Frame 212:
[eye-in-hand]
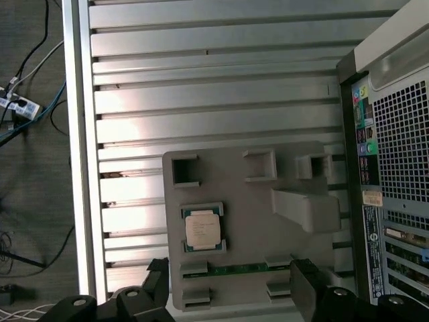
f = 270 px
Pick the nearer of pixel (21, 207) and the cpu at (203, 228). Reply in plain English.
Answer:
Going with the cpu at (203, 228).
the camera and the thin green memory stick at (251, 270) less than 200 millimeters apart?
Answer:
no
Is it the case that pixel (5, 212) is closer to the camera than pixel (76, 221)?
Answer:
no
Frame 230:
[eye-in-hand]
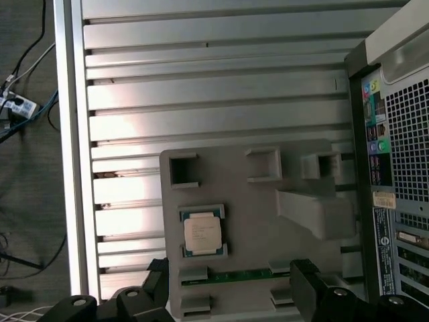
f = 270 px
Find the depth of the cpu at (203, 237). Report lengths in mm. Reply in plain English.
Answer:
It's 311 millimeters away.
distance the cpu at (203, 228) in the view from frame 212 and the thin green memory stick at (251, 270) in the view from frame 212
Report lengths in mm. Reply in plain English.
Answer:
Just about 80 millimeters.
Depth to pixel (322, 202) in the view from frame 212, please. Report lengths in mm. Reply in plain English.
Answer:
About 214 millimeters.
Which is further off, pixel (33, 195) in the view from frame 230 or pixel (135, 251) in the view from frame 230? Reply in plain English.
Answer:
Pixel (33, 195) in the view from frame 230 is the more distant one.
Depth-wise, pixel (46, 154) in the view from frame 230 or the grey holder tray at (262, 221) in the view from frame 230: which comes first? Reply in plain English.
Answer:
the grey holder tray at (262, 221) in the view from frame 230
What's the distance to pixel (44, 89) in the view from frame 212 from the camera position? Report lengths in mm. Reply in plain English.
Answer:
Maybe 1166 millimeters.
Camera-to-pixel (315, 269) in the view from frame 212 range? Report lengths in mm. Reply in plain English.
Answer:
The depth is 123 millimeters.
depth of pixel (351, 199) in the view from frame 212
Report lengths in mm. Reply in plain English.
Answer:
About 346 millimeters.
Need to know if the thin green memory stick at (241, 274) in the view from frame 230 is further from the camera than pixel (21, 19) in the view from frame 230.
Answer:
no
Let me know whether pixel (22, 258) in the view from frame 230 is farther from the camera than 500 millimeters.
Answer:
yes
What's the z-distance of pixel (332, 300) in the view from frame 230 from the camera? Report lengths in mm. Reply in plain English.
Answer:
Roughly 95 millimeters from the viewpoint.
